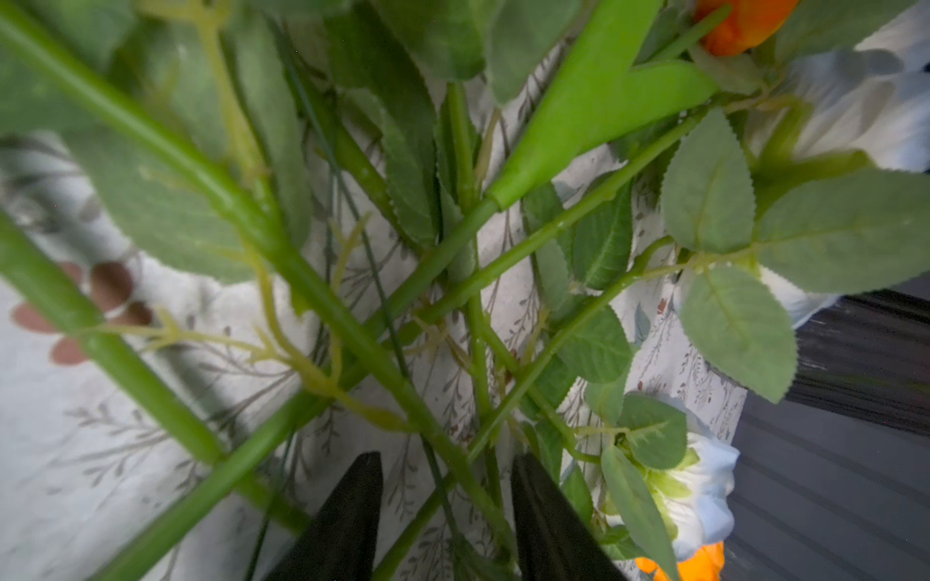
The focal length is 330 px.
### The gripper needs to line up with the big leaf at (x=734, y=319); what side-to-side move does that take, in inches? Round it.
Something like 4 inches right.

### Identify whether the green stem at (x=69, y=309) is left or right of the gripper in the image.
My answer: left.

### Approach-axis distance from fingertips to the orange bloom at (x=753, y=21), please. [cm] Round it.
It's 9 centimeters.

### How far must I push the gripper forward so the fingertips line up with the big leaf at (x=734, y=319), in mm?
Approximately 43 millimeters.

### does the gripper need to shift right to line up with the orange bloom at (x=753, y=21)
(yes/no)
Yes

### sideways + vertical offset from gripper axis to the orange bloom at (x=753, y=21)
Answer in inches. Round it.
Move the gripper 4 inches right and 5 inches up.

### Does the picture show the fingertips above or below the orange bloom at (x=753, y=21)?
The fingertips appear below the orange bloom at (x=753, y=21) in the picture.

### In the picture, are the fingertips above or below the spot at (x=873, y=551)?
In the picture, the fingertips are above the spot at (x=873, y=551).

